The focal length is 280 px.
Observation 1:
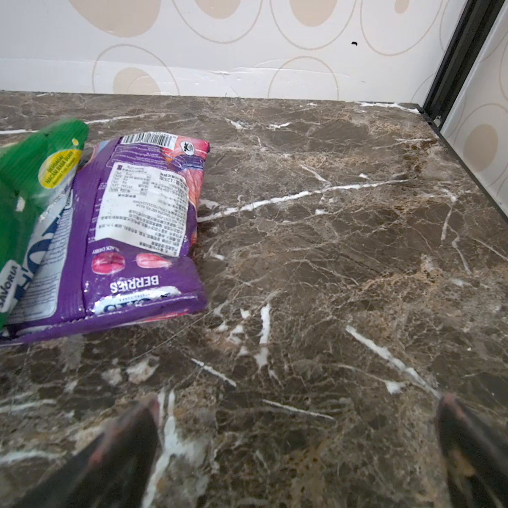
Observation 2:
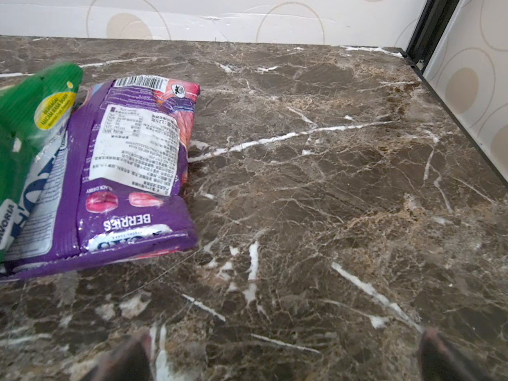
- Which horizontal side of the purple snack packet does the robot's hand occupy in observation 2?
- Right
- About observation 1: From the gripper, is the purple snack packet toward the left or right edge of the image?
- Left
